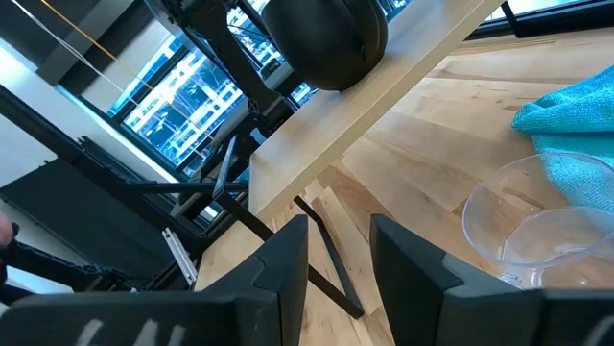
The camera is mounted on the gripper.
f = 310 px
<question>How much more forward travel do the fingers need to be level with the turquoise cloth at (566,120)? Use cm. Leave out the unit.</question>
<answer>16.1</answer>
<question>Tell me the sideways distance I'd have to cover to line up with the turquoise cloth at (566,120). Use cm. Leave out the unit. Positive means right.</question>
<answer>20.0</answer>
